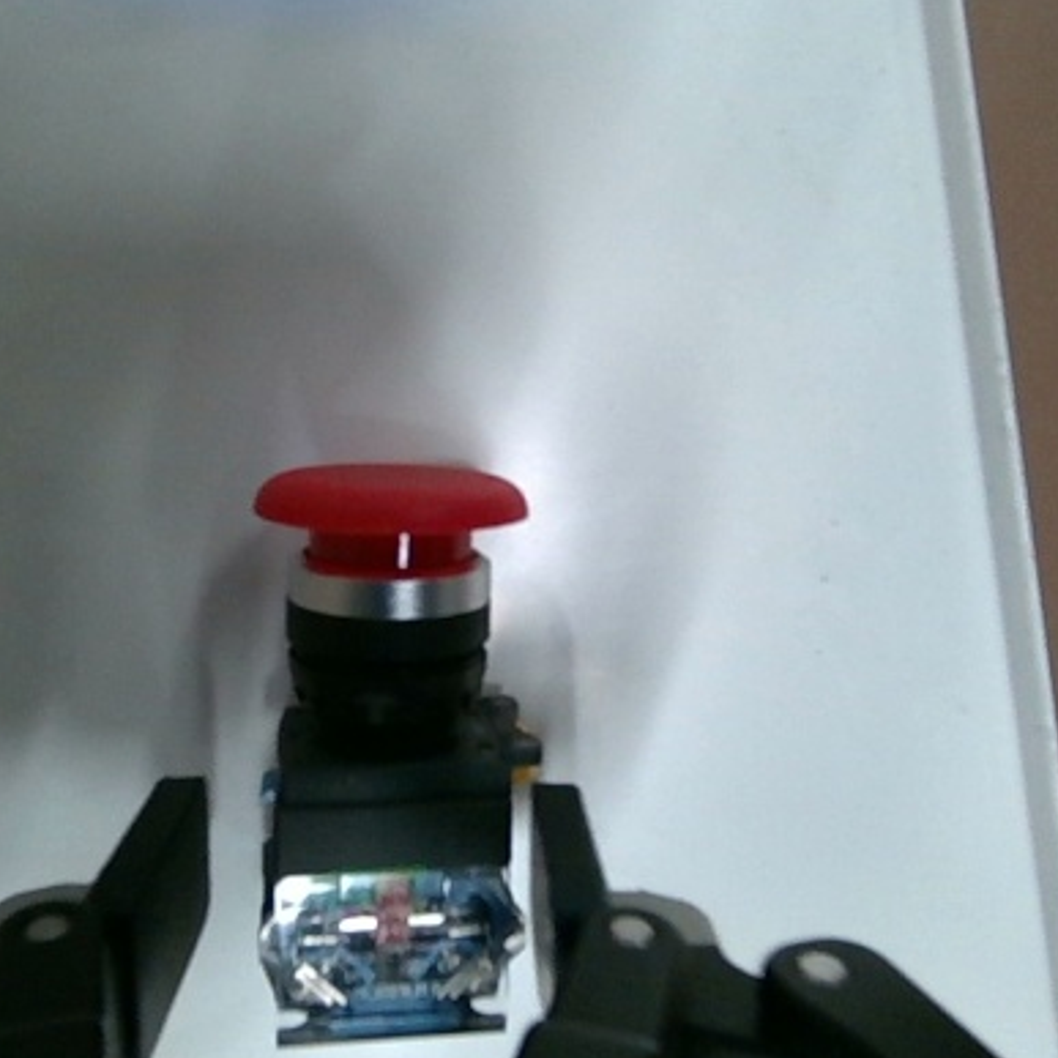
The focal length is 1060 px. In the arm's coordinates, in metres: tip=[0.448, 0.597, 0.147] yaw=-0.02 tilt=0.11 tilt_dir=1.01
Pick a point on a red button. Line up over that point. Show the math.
Red button: at (389, 619)
Spot straight below the gripper: (374, 843)
Gap right in the image ≈ 0.003 m
Gap up in the image ≈ 0.037 m
Image right, in the arm's axes = (cos(yaw), sin(yaw)) = (cos(-0.02), sin(-0.02)) = (1.000, -0.020)
Image up, in the arm's axes = (-sin(yaw), cos(yaw)) = (0.020, 1.000)
Move = gap right · image right + gap up · image up = 0.003 · (1.000, -0.020) + 0.037 · (0.020, 1.000) = (0.004, 0.037) m
Goal = tip + move = (0.448, 0.597) + (0.004, 0.037) = (0.452, 0.634) m
Length of the move = √(0.004² + 0.037²) = 0.037 m
Already lined up (within 0.02 m)? 0.037 ≥ 0.02, so no
